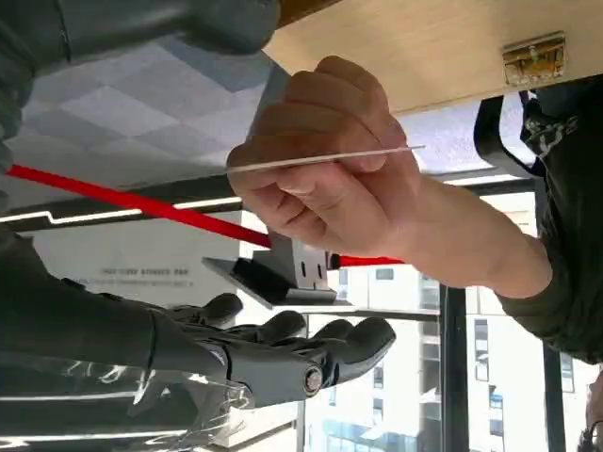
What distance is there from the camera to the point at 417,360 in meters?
3.045

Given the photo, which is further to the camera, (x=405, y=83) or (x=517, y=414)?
(x=517, y=414)

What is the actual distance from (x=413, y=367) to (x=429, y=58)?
2.970 m

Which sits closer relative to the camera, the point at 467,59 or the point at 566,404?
the point at 467,59

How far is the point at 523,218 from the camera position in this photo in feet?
9.898

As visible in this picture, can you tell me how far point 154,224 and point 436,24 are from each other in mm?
3498

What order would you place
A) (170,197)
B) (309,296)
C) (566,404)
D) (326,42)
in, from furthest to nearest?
(170,197) → (566,404) → (309,296) → (326,42)

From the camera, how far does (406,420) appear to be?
2.994 metres

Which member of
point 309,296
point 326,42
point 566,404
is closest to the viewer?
point 326,42

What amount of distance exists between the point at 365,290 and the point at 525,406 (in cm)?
132.0

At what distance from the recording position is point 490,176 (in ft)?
10.036

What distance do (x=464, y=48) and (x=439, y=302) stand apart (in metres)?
2.872

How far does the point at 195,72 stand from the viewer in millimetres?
1824

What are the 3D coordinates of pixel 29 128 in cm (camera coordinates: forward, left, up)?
(247.2, 170.6, 61.3)

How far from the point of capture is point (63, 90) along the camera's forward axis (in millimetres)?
2015

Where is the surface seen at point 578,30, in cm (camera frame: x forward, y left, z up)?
(38.9, -25.7, 18.2)

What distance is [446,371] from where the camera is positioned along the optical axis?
2.901 meters

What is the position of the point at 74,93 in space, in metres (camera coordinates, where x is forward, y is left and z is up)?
(2.040, 1.166, 0.682)

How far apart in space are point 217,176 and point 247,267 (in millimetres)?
2212

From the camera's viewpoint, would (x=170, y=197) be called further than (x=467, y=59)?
Yes

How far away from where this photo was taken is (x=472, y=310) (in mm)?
2948

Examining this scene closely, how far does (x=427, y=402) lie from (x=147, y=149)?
2.679 m

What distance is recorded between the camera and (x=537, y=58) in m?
0.427
